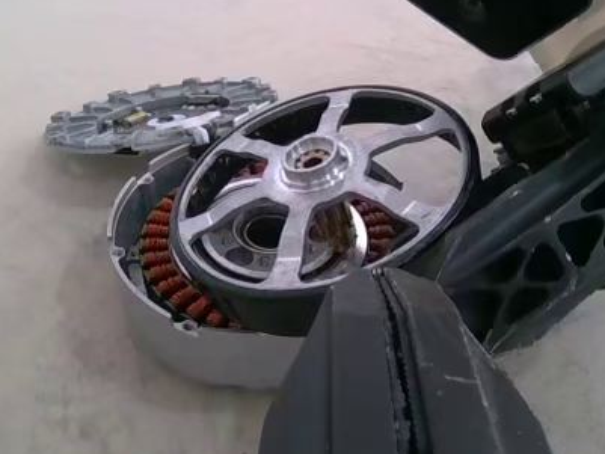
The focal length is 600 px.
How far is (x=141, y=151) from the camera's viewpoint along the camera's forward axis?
0.736 feet

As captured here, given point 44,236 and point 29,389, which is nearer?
point 29,389

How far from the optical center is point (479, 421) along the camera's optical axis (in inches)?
2.45

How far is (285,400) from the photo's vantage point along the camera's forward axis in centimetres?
6.7

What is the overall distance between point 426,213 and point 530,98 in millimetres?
38

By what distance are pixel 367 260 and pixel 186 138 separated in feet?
0.318

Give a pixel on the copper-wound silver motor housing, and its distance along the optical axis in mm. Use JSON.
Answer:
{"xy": [166, 285], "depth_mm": 154}

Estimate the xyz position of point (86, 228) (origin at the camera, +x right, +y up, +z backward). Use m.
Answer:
(-0.076, -0.001, -0.212)

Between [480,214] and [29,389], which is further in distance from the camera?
[29,389]

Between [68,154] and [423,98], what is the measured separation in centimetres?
15.1

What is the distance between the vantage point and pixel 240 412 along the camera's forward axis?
0.521 feet

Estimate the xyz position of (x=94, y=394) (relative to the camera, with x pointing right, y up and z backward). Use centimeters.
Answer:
(-5.6, -4.5, -16.1)

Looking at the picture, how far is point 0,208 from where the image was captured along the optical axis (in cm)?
21.9

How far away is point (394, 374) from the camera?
2.63 inches

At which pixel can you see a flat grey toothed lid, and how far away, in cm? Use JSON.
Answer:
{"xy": [160, 113], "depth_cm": 23.4}

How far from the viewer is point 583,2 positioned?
13.4 centimetres

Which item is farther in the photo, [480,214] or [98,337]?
[98,337]

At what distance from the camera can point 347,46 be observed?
322 millimetres

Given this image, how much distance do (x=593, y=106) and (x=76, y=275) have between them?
15.8 cm
